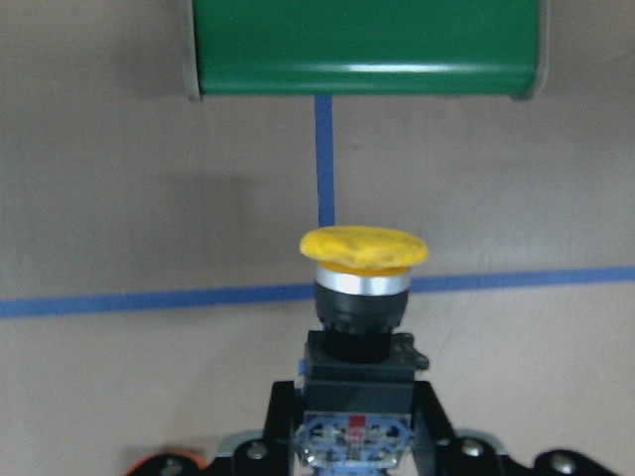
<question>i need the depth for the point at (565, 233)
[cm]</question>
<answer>About 29.6 cm</answer>
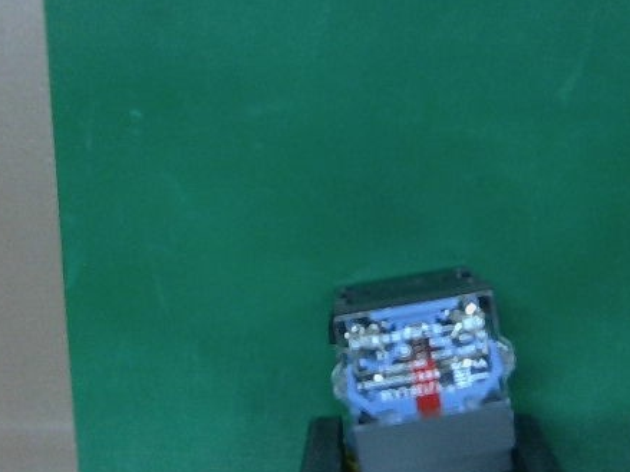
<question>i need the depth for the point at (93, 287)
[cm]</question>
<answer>About 15.8 cm</answer>
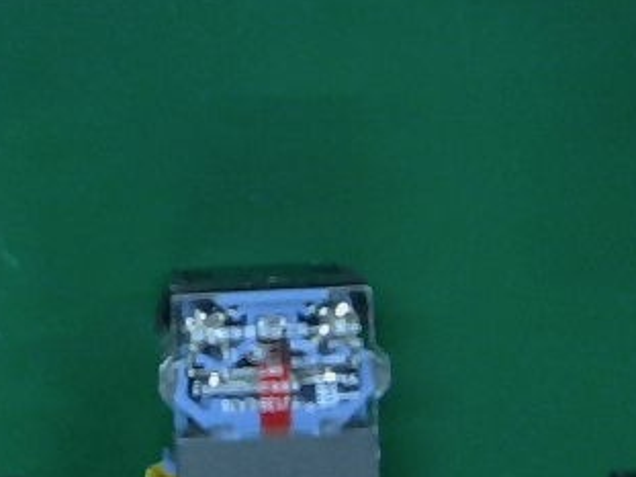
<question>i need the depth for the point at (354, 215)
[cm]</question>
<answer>About 17.4 cm</answer>
